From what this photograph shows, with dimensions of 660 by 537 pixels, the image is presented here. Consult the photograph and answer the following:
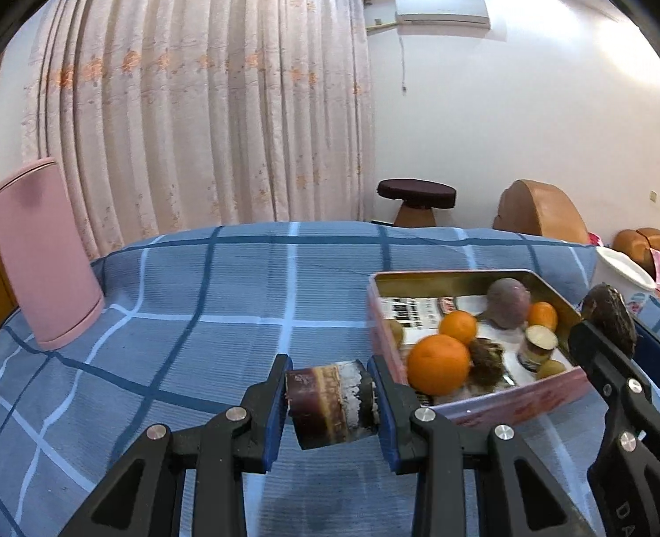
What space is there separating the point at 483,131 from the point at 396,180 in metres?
0.93

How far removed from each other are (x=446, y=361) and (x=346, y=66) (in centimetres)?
226.7

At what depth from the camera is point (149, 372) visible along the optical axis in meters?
0.19

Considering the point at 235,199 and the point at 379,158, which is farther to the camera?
the point at 379,158

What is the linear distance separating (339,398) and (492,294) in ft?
0.69

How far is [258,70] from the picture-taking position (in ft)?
3.49

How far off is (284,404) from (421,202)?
199.3cm

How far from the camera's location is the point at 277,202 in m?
1.47

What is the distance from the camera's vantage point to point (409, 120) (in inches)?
83.17

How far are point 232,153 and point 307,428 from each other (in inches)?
52.62

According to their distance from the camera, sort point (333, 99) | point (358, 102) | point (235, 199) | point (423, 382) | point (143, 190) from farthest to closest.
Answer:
point (358, 102)
point (333, 99)
point (235, 199)
point (143, 190)
point (423, 382)

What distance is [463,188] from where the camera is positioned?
2.15 m

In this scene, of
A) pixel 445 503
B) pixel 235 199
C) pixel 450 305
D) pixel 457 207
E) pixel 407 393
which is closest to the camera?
pixel 445 503

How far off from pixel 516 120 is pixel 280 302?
2.47 m

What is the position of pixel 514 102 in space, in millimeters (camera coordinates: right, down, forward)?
(1521, -1431, 1558)

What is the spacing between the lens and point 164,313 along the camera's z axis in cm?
27.3

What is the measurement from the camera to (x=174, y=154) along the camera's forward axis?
927mm

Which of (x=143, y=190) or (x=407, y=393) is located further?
(x=143, y=190)

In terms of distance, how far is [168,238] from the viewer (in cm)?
32.9

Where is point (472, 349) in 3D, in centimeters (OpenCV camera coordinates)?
(10.4, 5.7, 17.2)

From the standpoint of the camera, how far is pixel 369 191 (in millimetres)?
2444

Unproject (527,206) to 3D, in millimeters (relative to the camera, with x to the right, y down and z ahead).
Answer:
(978, -332, 1069)

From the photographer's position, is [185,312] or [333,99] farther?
[333,99]
